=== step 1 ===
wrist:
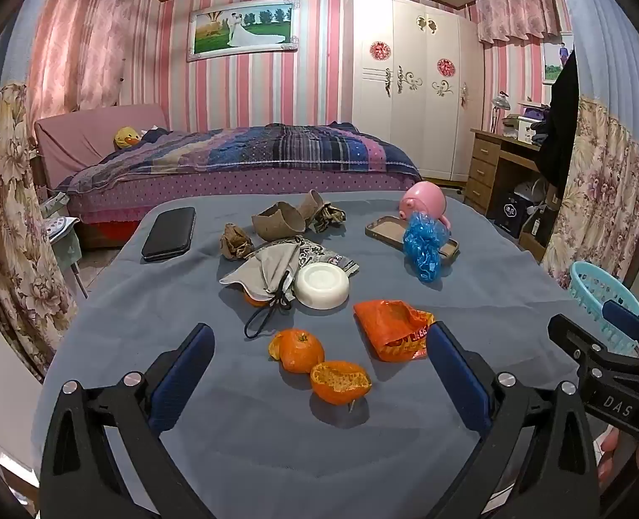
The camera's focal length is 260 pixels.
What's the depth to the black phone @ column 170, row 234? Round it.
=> 37 cm
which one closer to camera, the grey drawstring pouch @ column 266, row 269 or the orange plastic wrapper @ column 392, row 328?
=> The orange plastic wrapper
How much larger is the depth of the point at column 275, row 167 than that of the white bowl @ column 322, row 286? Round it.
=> 83 cm
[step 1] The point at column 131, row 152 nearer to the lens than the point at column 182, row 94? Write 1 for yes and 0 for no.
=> 1
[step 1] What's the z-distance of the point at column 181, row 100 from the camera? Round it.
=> 238 cm
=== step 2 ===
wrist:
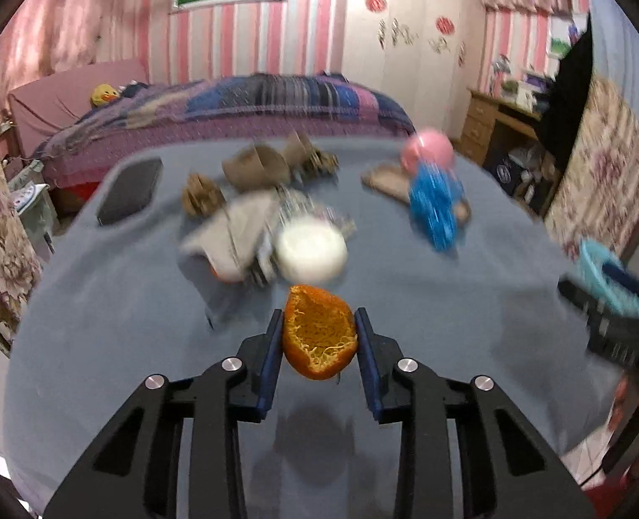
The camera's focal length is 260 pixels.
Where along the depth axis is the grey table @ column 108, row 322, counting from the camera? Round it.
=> 15 cm
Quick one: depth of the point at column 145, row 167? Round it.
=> 31 cm
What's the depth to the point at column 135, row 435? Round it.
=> 4 cm
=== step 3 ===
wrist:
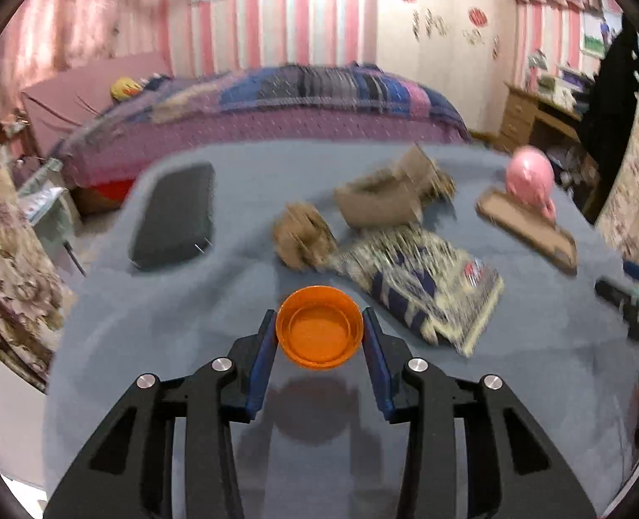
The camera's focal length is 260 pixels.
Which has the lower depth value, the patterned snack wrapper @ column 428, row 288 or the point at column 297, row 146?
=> The patterned snack wrapper @ column 428, row 288
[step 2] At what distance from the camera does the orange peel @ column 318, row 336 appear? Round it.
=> 10 cm
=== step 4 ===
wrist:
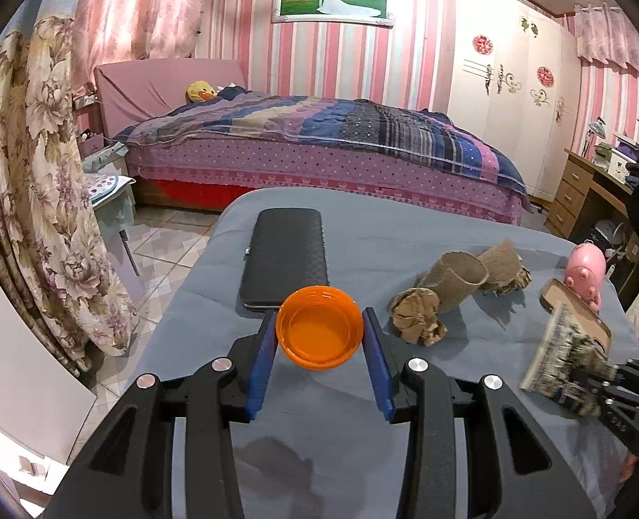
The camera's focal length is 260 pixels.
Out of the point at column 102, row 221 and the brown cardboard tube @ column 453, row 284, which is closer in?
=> The brown cardboard tube @ column 453, row 284
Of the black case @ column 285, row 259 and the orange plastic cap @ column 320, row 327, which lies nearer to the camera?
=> The orange plastic cap
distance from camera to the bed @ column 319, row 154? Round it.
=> 97 cm
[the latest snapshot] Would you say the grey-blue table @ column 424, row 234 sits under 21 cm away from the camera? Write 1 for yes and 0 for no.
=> 0
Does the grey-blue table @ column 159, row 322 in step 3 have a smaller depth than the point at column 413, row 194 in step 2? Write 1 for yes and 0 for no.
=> 1
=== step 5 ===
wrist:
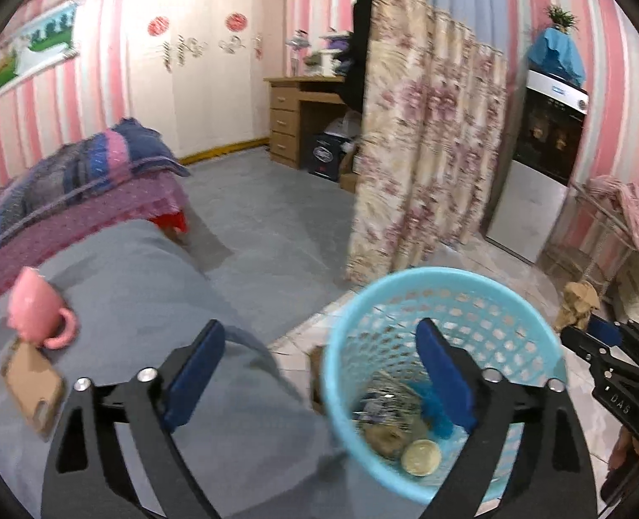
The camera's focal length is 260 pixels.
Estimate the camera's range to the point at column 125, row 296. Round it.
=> 22 cm
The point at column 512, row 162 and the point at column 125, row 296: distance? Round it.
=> 150 cm
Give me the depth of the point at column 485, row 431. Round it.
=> 5 cm
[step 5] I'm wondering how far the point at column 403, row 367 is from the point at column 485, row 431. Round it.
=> 34 cm
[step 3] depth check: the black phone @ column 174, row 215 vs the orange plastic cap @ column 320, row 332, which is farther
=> The black phone
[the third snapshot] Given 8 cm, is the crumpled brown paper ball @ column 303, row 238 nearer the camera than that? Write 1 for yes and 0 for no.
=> 0
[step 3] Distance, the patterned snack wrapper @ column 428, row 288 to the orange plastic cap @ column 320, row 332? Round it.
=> 9 cm
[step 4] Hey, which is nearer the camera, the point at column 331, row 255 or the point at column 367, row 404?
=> The point at column 367, row 404
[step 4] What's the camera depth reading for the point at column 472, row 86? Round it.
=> 160 cm
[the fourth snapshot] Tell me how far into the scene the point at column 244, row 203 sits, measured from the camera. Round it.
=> 36 cm
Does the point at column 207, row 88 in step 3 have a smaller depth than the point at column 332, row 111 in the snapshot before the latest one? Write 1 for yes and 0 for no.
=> 1
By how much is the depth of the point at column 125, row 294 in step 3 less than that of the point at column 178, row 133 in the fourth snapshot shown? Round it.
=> 85 cm
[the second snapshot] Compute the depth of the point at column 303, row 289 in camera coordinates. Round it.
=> 12 cm
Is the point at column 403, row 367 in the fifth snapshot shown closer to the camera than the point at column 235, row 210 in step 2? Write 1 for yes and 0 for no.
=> 0
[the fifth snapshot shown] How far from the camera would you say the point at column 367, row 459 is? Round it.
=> 12 cm
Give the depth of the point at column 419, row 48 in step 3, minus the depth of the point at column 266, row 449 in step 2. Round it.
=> 149 cm
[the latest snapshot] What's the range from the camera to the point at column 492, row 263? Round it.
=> 111 cm
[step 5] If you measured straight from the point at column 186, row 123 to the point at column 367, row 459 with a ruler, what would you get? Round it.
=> 251 cm
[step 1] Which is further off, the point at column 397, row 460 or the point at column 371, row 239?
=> The point at column 371, row 239
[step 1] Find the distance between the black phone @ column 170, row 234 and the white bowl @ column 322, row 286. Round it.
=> 27 cm
